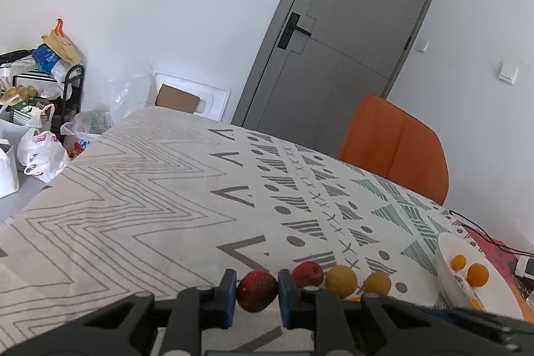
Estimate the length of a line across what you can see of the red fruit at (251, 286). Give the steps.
Real size ~ 1.9 cm
Edges: (242, 278), (270, 303)
Size in the image = sqrt((270 - 242)**2 + (303 - 278)**2) = 38 px
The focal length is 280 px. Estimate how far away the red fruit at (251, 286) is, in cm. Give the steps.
Depth = focal length * real size / size in the image = 280 * 1.9 / 38 = 14.0 cm
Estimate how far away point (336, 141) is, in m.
1.784
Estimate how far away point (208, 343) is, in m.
0.148
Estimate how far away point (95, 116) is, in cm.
126.5
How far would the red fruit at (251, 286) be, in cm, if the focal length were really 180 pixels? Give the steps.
Depth = focal length * real size / size in the image = 180 * 1.9 / 38 = 9.0 cm
